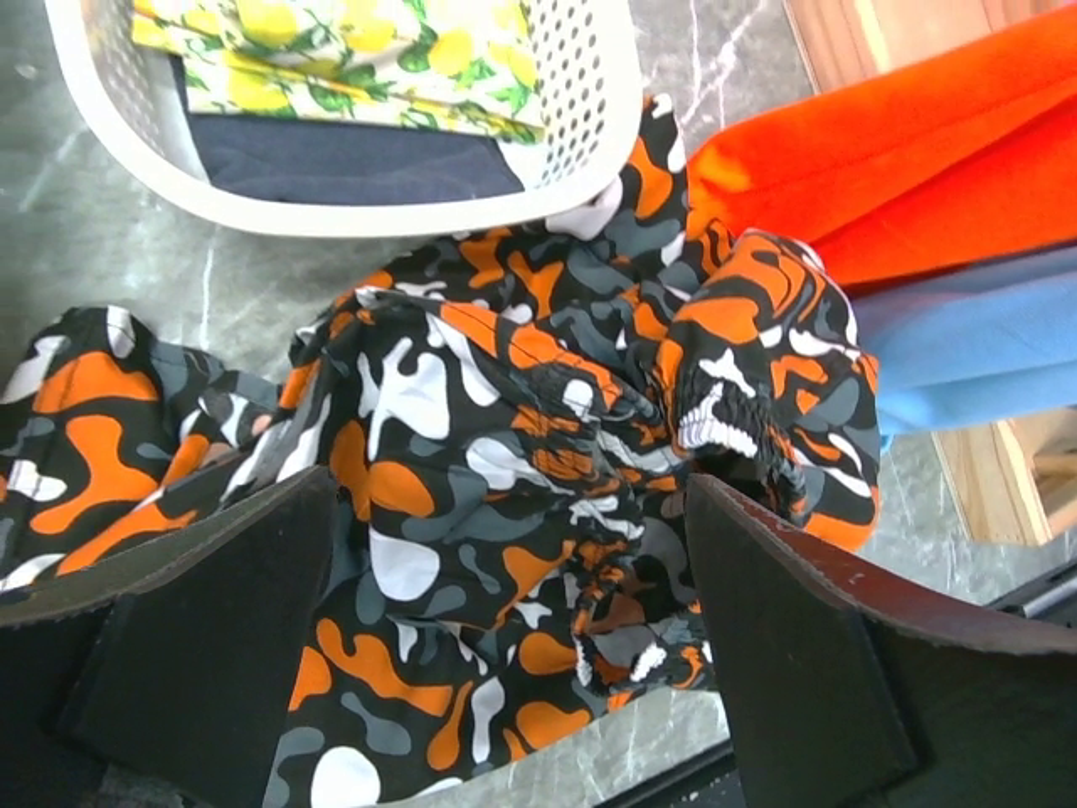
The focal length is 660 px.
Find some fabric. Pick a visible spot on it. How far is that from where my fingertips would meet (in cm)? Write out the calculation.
Where the fingertips would meet: at (509, 486), depth ~ 14.9 cm
Fabric: at (936, 164), depth ~ 29.1 cm
Forward = object depth - fingertip depth = 29.1 - 14.9 = 14.2 cm
Right of the fingertips ~ 18.5 cm
Down from the fingertips ~ -12.7 cm
Distance = sqrt(forward**2 + right**2 + down**2) = sqrt(14.2**2 + 18.5**2 + (-12.7)**2) = 26.6 cm
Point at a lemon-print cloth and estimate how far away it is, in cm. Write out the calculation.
Position in the image: (446, 66)
Edges: (185, 71), (534, 71)
Apparent span = 534 - 185 = 349 px
Actual span ~ 16.8 cm
Depth = focal length * actual span / apparent span = 660 * 16.8 / 349 = 31.8 cm
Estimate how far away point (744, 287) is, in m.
0.24
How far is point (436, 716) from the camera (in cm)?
28.5
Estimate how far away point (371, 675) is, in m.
0.29
